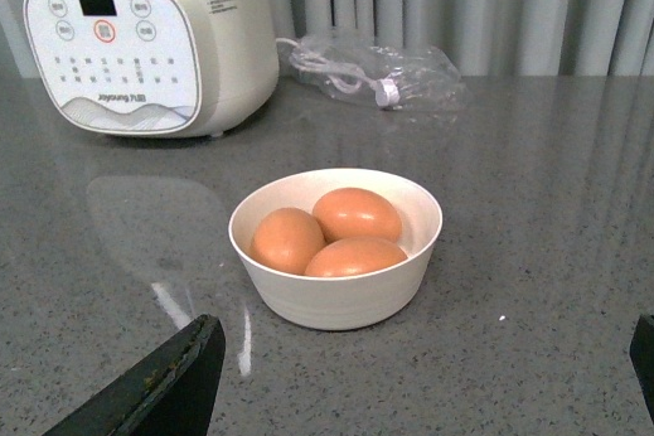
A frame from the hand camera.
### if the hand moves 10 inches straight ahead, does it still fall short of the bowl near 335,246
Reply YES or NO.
NO.

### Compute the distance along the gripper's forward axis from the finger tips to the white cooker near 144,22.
35.6 centimetres.

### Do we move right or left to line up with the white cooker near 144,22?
Left.

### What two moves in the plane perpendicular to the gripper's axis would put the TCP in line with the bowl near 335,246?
Left by 3.0 centimetres and down by 7.4 centimetres.

